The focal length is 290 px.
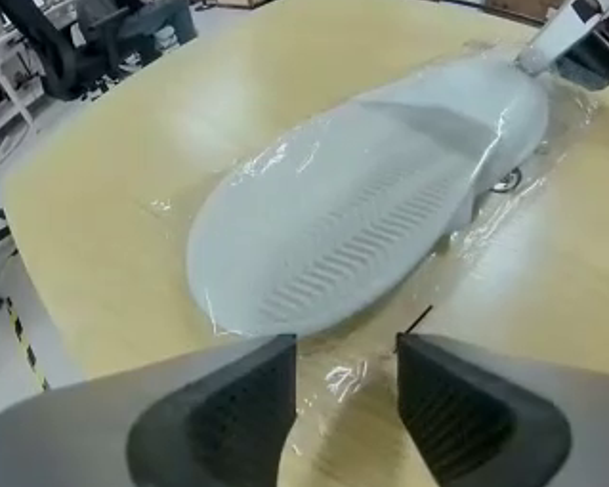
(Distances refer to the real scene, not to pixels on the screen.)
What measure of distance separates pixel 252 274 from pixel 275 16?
16.17 inches

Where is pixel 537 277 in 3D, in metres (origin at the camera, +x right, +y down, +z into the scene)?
(0.119, 0.022, 0.122)

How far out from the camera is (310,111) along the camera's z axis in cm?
21.3

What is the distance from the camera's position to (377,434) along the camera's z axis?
0.343 ft

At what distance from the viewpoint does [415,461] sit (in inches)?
3.84

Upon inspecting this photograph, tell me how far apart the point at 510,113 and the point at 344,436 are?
21.1 cm

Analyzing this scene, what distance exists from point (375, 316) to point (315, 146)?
0.086 metres

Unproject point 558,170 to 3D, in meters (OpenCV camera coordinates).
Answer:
(0.175, -0.045, 0.150)

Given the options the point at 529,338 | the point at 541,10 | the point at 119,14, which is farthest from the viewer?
the point at 541,10

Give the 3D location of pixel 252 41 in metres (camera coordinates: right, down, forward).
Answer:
(-0.071, -0.246, 0.303)

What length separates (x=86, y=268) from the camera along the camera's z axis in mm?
164

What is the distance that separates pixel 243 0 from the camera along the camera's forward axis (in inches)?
98.64

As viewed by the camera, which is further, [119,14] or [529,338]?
[119,14]

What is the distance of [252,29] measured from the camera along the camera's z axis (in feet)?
1.067

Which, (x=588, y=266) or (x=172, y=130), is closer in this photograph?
(x=588, y=266)

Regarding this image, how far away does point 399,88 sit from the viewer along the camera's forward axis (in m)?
0.150

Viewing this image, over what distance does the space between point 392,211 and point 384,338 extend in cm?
5.7

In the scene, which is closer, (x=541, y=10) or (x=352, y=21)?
(x=352, y=21)

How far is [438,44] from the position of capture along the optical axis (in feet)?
0.841

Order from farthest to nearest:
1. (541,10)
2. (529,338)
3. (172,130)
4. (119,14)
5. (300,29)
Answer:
(541,10)
(119,14)
(300,29)
(172,130)
(529,338)

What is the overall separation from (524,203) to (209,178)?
0.665 ft

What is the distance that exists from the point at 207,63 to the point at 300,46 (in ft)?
0.357

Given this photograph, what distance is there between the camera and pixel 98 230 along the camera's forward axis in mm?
179
